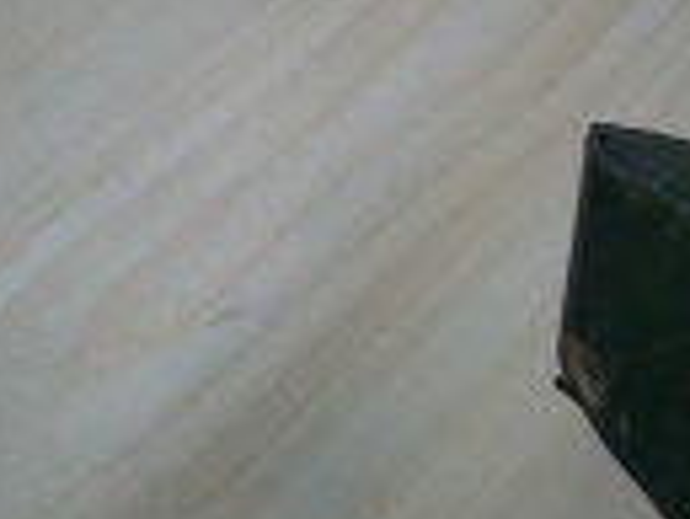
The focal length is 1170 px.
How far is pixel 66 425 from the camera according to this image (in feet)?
0.419

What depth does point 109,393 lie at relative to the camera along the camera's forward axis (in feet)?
0.428

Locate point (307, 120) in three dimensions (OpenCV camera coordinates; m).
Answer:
(-0.005, -0.018, 0.152)

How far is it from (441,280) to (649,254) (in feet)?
0.167

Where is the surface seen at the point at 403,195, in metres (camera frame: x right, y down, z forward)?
(0.007, -0.008, 0.150)

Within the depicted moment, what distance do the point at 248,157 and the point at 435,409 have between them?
3.7cm

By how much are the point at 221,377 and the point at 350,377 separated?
1.5 centimetres

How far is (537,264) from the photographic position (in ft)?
0.492

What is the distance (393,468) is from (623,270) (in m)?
0.044

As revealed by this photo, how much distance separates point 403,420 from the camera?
137 mm

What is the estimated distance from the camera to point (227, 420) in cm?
13.2

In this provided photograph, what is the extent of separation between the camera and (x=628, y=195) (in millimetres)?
98

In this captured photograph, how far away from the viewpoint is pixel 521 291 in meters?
0.148

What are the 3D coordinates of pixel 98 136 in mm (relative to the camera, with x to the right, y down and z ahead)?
(-31, -15, 144)

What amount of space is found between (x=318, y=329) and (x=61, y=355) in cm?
3.0

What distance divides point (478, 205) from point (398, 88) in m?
0.019

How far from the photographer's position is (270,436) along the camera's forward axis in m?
0.133

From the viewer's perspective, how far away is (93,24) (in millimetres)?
152
